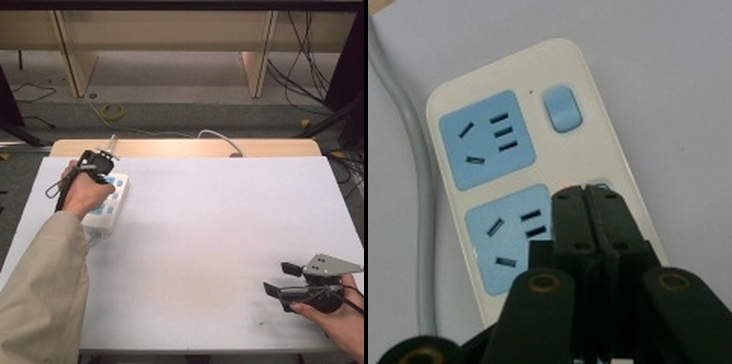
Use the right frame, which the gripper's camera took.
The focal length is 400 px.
Give me the range from the camera to the power strip near (530, 155). Use a full sentence.

The range from the camera to the power strip near (530, 155) is 15.4 cm.

Which is closest to the camera between pixel (410, 100) and pixel (600, 233)? Use a full sentence.

When pixel (410, 100) and pixel (600, 233) are compared by distance to the camera, the closer is pixel (600, 233).

For pixel (454, 19) and pixel (394, 317), which is farther from the camera? Use a full sentence.

In this photo, of pixel (454, 19) and pixel (394, 317), the more distant one is pixel (454, 19).

Distance of pixel (687, 180) from the lens? Use a full sentence.

In camera coordinates, pixel (687, 180) has a depth of 16.9 cm.

What's the z-distance of pixel (467, 149) from the camera? Use a full sentence.

Along the camera's viewing axis, pixel (467, 149) is 16.0 cm out.

How far into the scene is pixel (727, 79), counting from the camera? Use a full sentence.

Measured from the camera, pixel (727, 79) is 17.6 cm away.

